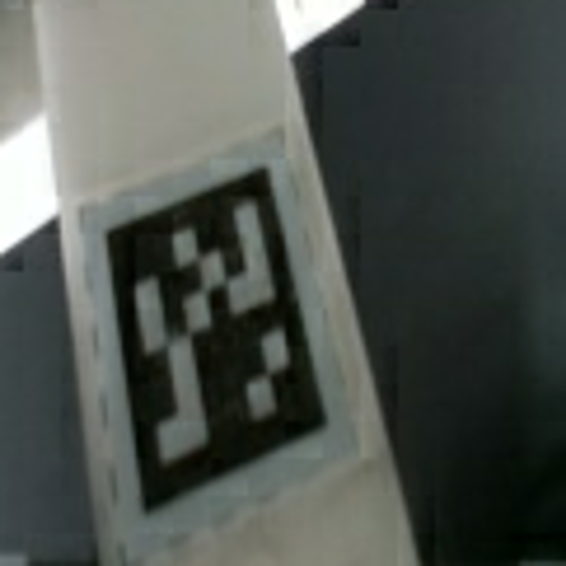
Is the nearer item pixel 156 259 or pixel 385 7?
pixel 156 259

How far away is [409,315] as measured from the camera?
0.317 metres

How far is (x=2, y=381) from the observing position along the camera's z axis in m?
0.261

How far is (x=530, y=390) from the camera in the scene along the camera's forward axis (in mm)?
384

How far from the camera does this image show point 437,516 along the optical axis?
0.424m

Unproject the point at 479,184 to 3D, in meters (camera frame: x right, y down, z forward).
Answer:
(0.074, -0.021, 0.288)

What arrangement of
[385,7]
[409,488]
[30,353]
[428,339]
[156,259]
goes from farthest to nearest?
1. [409,488]
2. [428,339]
3. [30,353]
4. [385,7]
5. [156,259]

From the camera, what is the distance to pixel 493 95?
266mm

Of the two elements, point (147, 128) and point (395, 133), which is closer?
point (147, 128)

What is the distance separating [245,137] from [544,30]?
19.8cm

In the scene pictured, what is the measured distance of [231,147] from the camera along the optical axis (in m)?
0.086

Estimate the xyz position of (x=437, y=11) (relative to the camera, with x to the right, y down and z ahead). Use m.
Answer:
(0.049, -0.049, 0.239)

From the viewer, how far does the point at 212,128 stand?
0.087m

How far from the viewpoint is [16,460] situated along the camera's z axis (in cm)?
28.7

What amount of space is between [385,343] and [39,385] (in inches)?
5.71

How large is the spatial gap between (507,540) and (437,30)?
0.278 m

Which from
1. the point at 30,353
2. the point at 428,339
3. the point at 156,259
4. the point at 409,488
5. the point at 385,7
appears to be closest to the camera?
the point at 156,259

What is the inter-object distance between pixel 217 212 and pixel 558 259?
0.277 m

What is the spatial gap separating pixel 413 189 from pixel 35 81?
0.495 feet

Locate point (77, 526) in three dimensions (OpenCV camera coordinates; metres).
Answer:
(-0.091, 0.060, 0.322)

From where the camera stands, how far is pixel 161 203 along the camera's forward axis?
3.28 inches

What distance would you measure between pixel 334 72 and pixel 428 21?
0.031m

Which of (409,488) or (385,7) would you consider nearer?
(385,7)
